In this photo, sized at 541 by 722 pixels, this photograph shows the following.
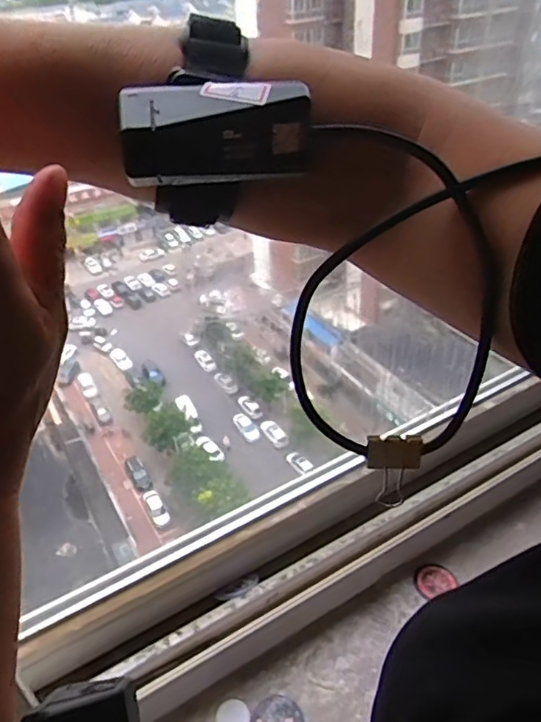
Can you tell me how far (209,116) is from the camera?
199 millimetres

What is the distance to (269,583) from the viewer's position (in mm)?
558

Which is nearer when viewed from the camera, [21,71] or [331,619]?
[21,71]

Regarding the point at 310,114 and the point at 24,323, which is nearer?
the point at 24,323

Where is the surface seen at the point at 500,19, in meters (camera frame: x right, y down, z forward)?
(0.132, -0.196, 0.335)

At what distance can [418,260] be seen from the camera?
265 mm

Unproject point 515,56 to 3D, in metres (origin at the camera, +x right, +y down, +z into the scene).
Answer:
(0.163, -0.202, 0.388)

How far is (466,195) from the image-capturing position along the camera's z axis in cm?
22.9

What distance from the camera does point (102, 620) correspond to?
1.632 ft

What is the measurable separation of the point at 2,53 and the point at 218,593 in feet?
1.567

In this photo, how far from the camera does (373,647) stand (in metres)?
0.558

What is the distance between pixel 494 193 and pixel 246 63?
113mm

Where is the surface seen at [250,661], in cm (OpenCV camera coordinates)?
(-1.9, 28.2, 54.5)

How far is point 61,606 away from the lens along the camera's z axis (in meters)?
0.490

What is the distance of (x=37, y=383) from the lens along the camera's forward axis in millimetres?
200

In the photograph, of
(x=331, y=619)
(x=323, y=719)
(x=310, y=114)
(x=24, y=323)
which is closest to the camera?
(x=24, y=323)

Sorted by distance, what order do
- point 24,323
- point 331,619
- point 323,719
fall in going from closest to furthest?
point 24,323
point 323,719
point 331,619

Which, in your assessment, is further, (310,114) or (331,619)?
(331,619)

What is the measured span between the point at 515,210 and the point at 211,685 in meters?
0.490

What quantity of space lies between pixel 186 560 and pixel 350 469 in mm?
188

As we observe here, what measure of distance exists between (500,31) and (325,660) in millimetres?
527

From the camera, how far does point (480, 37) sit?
343 millimetres

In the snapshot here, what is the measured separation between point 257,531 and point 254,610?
0.072m
